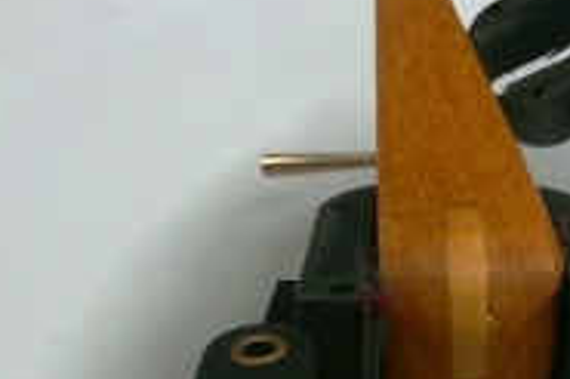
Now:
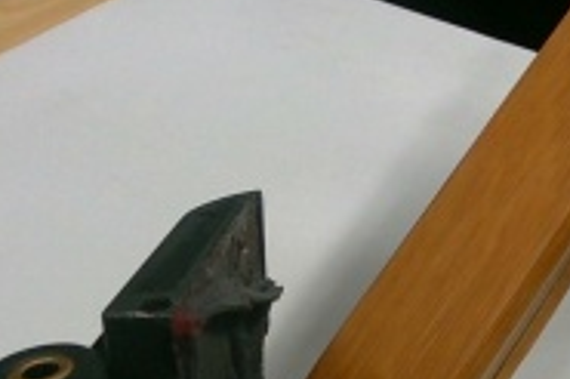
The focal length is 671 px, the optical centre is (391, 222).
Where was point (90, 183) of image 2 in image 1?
[121, 105]
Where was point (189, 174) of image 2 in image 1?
[228, 108]
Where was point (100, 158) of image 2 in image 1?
[137, 79]
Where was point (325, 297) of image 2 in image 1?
hidden
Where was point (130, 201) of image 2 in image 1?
[159, 132]
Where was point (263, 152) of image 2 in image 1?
[313, 93]
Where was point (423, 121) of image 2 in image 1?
hidden
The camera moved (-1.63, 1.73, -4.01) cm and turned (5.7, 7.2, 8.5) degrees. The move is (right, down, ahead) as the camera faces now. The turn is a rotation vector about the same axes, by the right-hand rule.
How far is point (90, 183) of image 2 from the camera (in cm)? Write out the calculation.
Match in image 1: (121, 105)
Lens distortion: small
With the camera's turn undone = (121, 105) rotated by (-5.7, -7.2, -8.5) degrees = (10, 217)
Disparity in x = 10 - 90 = -80 px
Pixels from centre = 10 - 391 = -381 px
Depth = (focal length * move right - pixels from centre * move ahead) / disparity = (671 * (-1.63) - (-381) * (-4.01)) / (-80) = (-1093.73 - 1527.81) / (-80) = -2621.54 / (-80) = 32.8 cm
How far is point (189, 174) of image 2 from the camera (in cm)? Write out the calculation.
Match in image 1: (228, 108)
Lens distortion: small
With the camera's turn undone = (228, 108) rotated by (-5.7, -7.2, -8.5) degrees = (127, 205)
Disparity in x = 127 - 189 = -62 px
Pixels from centre = 127 - 391 = -264 px
Depth = (focal length * move right - pixels from centre * move ahead) / disparity = (671 * (-1.63) - (-264) * (-4.01)) / (-62) = (-1093.73 - 1058.64) / (-62) = -2152.37 / (-62) = 34.7 cm
